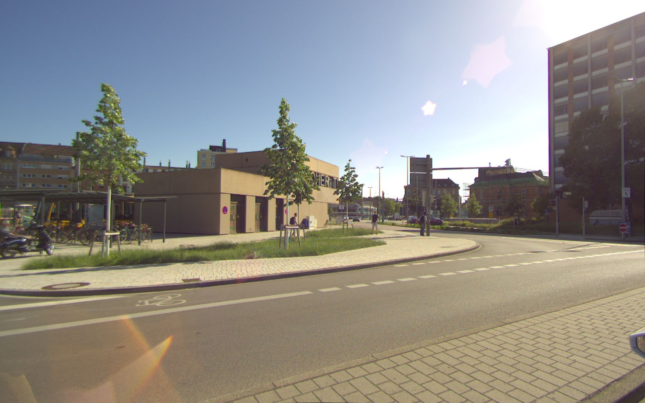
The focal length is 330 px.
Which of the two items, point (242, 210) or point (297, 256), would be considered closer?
point (297, 256)

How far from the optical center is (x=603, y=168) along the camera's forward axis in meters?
41.3

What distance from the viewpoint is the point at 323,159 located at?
128 feet

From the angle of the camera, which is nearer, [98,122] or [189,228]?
[98,122]

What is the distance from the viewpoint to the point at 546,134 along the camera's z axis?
73808 mm

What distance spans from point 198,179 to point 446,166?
19.3 metres

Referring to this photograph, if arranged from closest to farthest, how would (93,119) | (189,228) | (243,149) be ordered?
1. (93,119)
2. (189,228)
3. (243,149)

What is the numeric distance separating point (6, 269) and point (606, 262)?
17180mm

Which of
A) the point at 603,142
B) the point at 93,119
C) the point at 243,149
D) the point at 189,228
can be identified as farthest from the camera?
the point at 603,142

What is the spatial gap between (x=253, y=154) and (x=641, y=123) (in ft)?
144

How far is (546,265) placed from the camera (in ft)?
29.7

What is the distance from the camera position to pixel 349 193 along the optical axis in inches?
1030

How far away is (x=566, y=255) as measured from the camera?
11623 mm

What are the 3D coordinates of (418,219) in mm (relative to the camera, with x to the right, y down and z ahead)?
(7216, 1144, 25514)

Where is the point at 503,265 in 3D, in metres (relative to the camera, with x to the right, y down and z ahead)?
(4.93, 1.64, 9.17)

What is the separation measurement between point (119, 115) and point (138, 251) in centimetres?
470

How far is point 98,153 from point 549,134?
85.8 metres

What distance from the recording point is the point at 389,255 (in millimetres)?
10838

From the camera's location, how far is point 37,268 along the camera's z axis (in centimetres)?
925

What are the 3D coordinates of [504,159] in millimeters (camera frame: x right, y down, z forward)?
(15638, -3741, 28753)

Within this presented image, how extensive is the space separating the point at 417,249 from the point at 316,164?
2576 cm

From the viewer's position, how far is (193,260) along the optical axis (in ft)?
33.9
